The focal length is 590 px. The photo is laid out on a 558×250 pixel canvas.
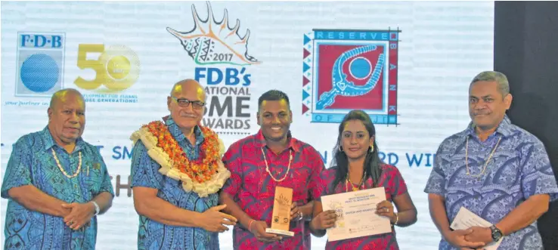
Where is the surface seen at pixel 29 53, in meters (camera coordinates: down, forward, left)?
(-0.63, 5.15, 2.18)

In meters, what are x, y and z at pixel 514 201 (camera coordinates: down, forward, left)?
(0.45, 3.45, -1.38)

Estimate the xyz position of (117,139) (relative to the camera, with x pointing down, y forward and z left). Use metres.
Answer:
(0.13, 5.14, 1.41)

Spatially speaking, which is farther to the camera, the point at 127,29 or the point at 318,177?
the point at 127,29

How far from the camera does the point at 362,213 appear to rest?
3.54 m

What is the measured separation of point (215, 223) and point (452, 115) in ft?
8.32

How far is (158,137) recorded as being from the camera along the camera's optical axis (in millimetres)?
3531

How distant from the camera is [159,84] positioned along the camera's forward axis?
5.14m

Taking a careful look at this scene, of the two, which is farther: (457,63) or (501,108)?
(457,63)

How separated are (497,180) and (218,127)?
2.47 meters

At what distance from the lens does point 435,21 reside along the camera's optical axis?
507cm

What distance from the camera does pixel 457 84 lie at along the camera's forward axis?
5.03m

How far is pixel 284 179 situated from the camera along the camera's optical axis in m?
3.83

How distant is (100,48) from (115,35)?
0.18 meters

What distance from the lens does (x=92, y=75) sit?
516cm

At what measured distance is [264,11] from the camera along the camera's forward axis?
16.9ft

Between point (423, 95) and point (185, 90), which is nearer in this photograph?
point (185, 90)

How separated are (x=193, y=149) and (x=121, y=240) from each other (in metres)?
1.90

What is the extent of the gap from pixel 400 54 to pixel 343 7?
631 millimetres

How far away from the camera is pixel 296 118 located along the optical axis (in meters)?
5.06

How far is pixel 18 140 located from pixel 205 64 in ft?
6.16
